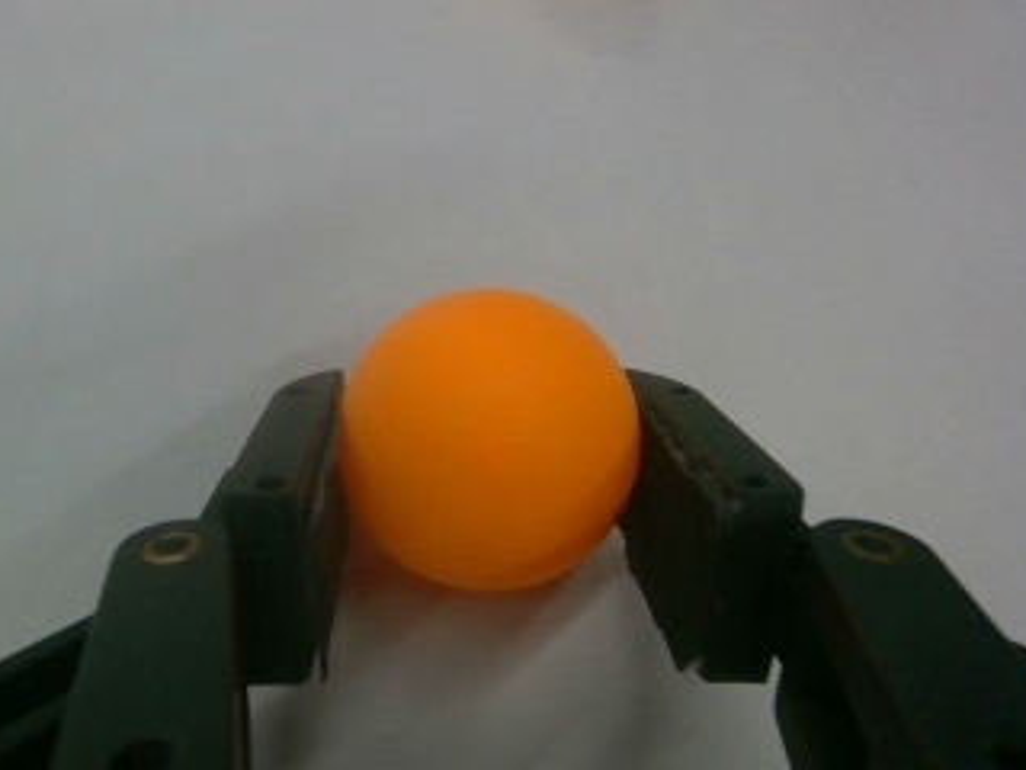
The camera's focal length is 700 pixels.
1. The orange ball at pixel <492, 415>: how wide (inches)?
1.4 inches.
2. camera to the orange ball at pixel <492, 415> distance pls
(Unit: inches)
2.8 inches.
